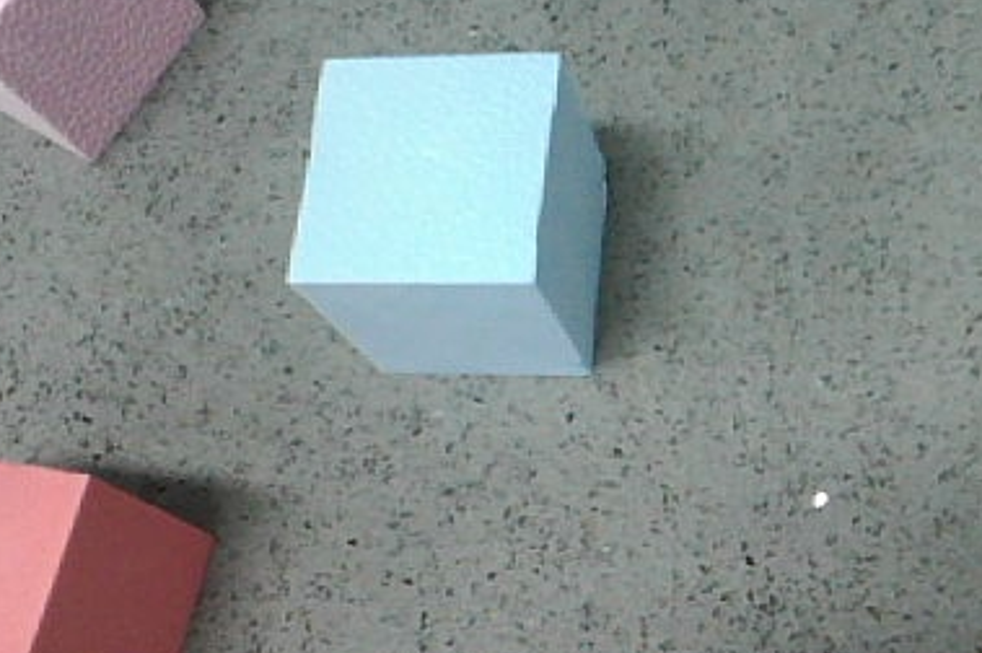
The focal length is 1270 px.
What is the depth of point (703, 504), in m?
0.322
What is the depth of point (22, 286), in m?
0.382
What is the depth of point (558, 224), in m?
0.303
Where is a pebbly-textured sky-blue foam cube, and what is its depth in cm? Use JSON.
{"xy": [452, 211], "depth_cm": 28.9}
